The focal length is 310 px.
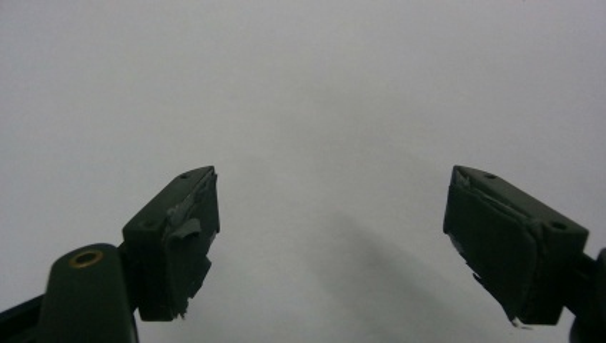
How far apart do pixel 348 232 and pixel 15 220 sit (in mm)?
162

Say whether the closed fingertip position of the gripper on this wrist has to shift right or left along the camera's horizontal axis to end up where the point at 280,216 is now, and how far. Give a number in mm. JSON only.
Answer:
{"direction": "left", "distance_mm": 19}

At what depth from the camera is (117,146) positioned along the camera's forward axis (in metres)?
0.170

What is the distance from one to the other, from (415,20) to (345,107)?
0.293ft

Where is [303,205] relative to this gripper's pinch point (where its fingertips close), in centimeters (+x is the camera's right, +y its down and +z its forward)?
(-0.8, 0.9, 3.4)

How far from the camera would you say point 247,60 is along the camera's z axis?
0.196 metres

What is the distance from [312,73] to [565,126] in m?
0.138

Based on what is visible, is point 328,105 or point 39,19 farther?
point 39,19

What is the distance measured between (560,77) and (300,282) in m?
0.183

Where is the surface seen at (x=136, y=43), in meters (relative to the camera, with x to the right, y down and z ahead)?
(-0.114, -0.088, 0.212)

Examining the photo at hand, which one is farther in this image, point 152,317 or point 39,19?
point 39,19

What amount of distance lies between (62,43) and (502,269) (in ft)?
0.928

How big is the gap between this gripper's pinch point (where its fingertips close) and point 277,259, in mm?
44

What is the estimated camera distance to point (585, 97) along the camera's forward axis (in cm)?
16.7

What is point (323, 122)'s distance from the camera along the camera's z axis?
17.0 centimetres

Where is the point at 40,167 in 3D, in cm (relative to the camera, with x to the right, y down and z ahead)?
(-14.1, -0.2, 16.6)

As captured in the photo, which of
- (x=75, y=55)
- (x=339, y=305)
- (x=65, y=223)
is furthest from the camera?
(x=75, y=55)

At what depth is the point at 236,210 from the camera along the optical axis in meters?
0.147

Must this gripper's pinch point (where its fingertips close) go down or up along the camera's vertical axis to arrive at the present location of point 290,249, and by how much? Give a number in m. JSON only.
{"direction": "down", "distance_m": 0.028}

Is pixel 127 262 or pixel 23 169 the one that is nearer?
pixel 127 262

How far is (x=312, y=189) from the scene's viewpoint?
15.1 centimetres

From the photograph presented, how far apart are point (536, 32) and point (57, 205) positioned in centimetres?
29.2

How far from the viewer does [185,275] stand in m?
0.073

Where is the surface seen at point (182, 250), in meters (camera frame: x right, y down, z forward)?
(-0.028, 0.019, 0.072)

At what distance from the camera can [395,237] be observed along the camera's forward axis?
0.449ft

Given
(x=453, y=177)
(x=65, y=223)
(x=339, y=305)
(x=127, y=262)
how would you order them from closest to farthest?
(x=127, y=262) → (x=453, y=177) → (x=339, y=305) → (x=65, y=223)

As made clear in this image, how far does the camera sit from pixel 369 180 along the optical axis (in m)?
0.151
